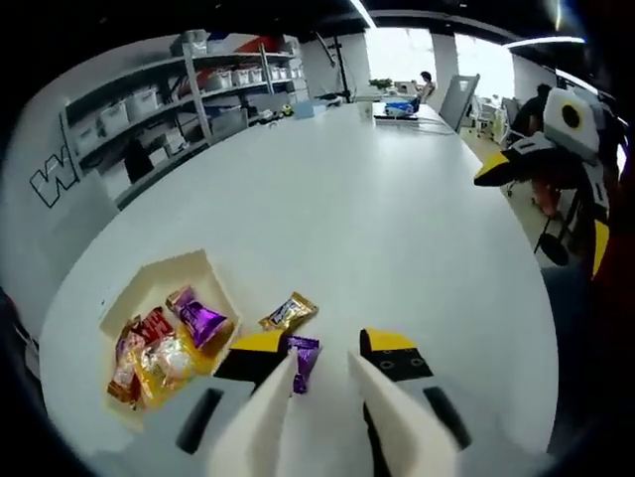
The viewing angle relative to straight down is 50°.
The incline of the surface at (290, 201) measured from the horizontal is 0°.
